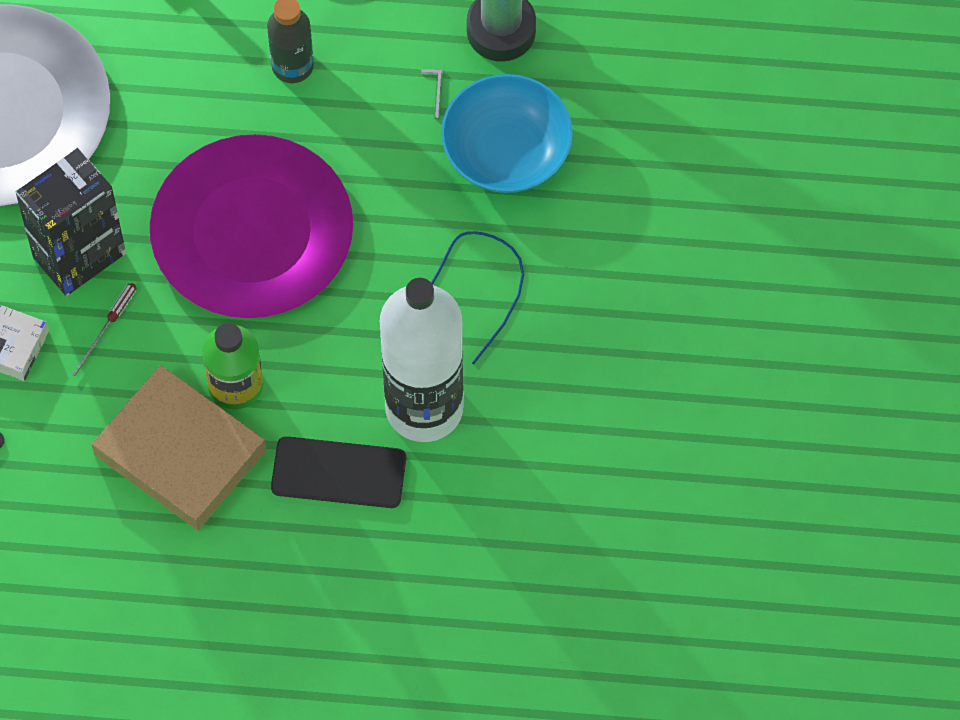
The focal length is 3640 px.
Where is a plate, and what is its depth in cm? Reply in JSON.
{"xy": [251, 226], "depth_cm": 418.1}
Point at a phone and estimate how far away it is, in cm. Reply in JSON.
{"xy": [338, 472], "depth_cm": 405.5}
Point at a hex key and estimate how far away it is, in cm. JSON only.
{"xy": [438, 89], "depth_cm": 425.0}
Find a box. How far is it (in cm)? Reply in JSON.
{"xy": [71, 221], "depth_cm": 401.0}
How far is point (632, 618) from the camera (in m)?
3.995
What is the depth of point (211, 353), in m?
4.005
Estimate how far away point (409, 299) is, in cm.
380.7
